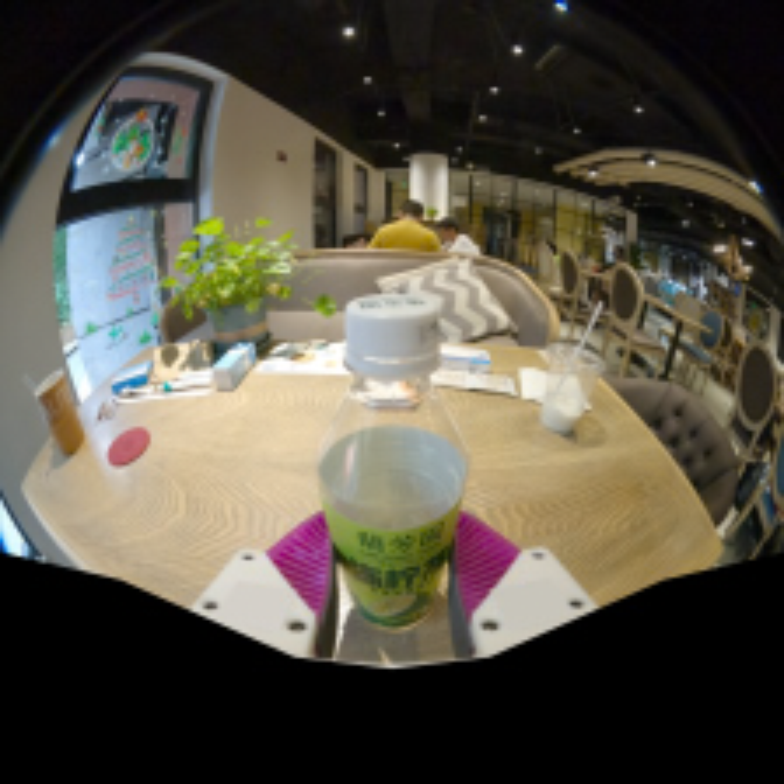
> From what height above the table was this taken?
The lens's height over the table is 24.3 cm.
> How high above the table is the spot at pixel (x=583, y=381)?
Relative to the table, the height of the spot at pixel (x=583, y=381) is 8.4 cm.
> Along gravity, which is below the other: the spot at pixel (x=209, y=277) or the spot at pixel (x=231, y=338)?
Of the spot at pixel (x=209, y=277) and the spot at pixel (x=231, y=338), the spot at pixel (x=231, y=338) is lower.
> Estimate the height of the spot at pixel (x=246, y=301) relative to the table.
Relative to the table, the height of the spot at pixel (x=246, y=301) is 11.5 cm.
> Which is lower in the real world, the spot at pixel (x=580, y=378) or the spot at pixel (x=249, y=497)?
The one that's lower is the spot at pixel (x=249, y=497).
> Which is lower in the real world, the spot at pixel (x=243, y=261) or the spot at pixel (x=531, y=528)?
Of the spot at pixel (x=243, y=261) and the spot at pixel (x=531, y=528), the spot at pixel (x=531, y=528) is lower.
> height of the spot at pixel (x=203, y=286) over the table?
Relative to the table, the height of the spot at pixel (x=203, y=286) is 16.2 cm.
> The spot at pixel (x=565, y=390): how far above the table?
Measured up from the table, the spot at pixel (x=565, y=390) is at 6.3 cm.
